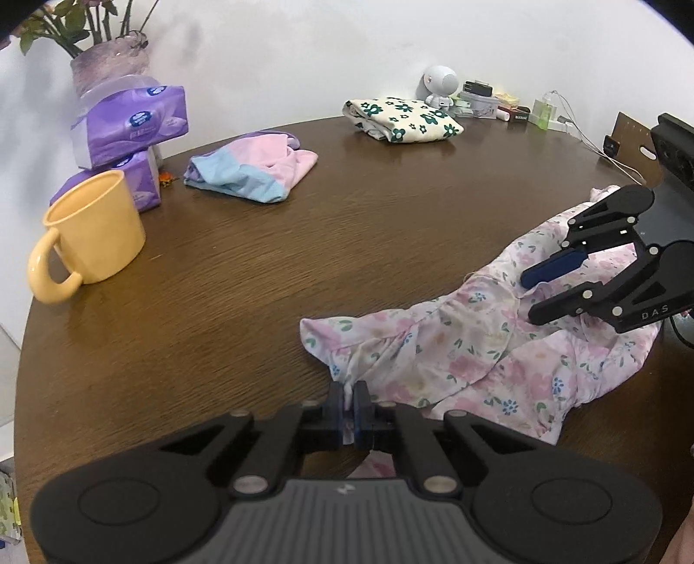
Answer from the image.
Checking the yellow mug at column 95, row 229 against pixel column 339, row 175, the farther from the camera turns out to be pixel column 339, row 175.
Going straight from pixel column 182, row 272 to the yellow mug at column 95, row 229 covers 95 millimetres.
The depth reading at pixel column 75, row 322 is 206 millimetres.
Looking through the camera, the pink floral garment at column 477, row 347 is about 184 millimetres away.
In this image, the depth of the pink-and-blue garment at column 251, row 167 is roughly 302 millimetres.
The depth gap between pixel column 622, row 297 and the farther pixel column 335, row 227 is 139 millimetres.
